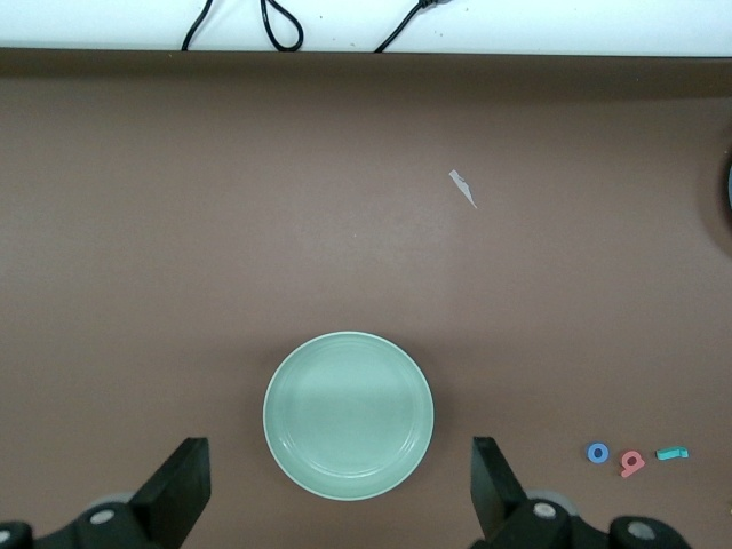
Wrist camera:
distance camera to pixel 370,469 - 533 mm
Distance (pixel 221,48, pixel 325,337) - 381 mm
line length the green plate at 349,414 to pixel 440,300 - 178 mm
